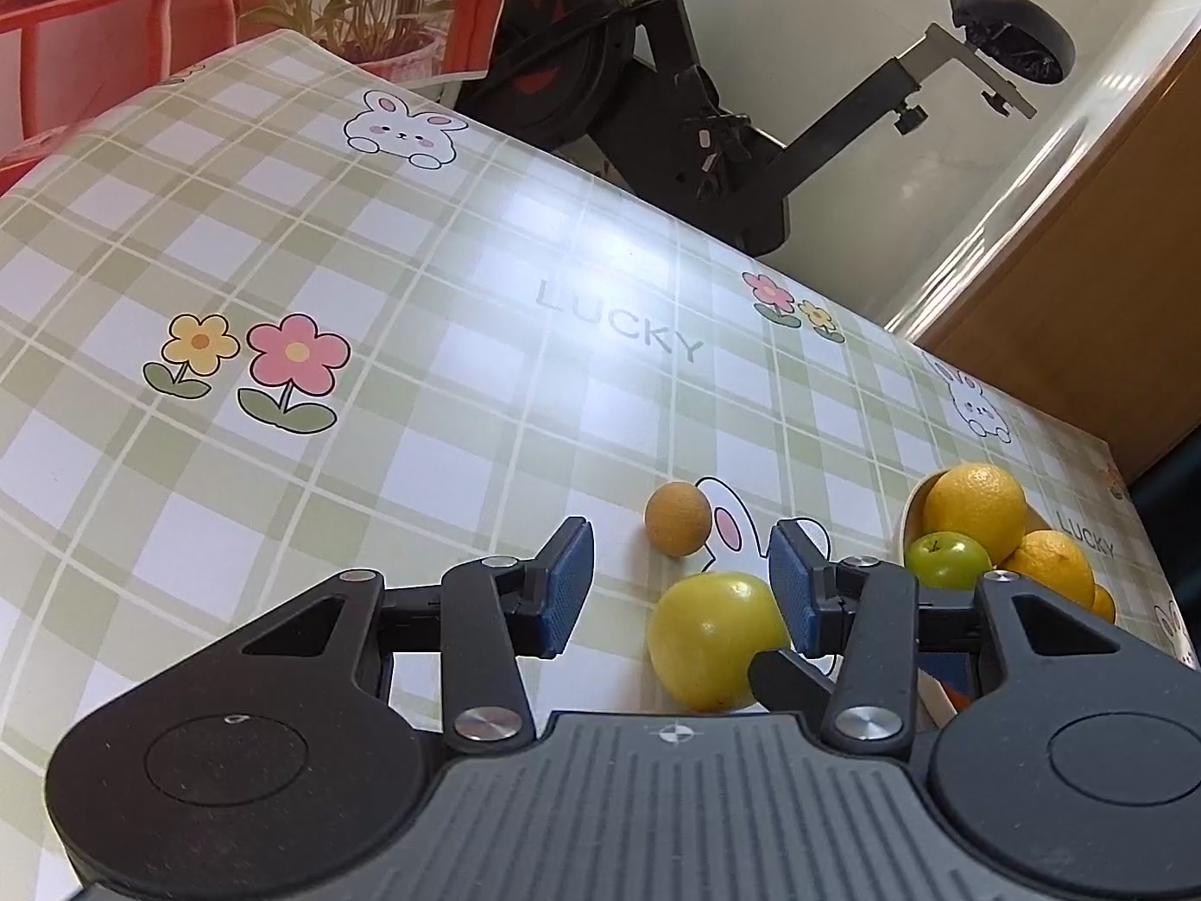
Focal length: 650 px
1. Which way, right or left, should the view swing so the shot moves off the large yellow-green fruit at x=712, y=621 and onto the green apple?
right
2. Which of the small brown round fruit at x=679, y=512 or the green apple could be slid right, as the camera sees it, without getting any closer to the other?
the green apple
